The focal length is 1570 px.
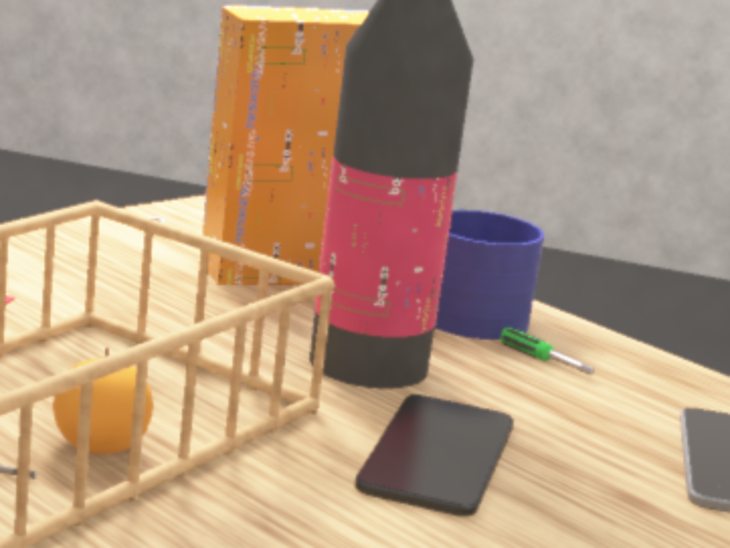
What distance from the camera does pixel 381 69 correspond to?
3.454ft

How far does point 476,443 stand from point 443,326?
22.8 cm

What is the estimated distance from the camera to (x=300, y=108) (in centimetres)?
126.2

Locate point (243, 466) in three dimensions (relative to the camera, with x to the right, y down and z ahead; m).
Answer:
(-0.075, 0.120, 0.974)

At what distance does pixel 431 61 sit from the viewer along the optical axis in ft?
3.446

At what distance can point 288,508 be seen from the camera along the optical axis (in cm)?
92.7

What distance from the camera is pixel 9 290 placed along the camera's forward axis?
3.999 feet

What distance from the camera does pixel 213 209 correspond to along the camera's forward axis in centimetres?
129.7

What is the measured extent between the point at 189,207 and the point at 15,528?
0.691 metres

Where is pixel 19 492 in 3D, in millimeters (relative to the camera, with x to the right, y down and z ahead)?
(-184, 116, 823)

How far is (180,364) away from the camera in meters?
1.117

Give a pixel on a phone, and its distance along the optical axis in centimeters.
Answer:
(435, 455), 100.5 centimeters

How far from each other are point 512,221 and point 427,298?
0.205 meters

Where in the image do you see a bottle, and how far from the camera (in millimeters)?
(395,174), 1071 millimeters

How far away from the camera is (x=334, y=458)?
100.2cm
